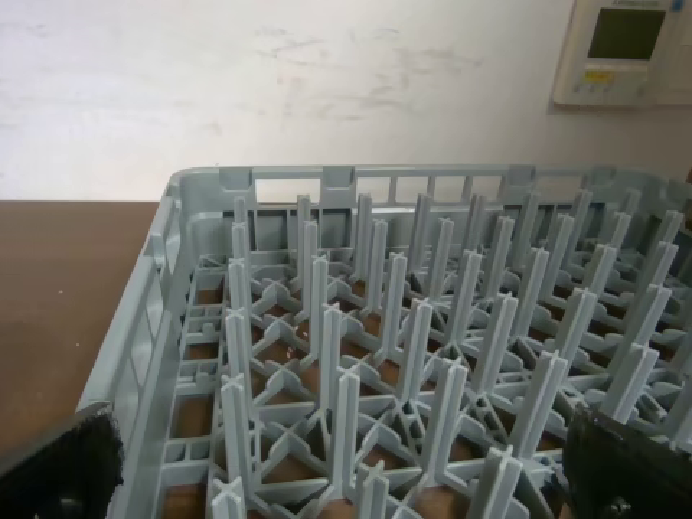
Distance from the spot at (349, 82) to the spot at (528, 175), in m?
0.238 m
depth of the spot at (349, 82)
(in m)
0.566 m
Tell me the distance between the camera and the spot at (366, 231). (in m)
0.461 m
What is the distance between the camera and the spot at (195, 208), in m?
0.426 m
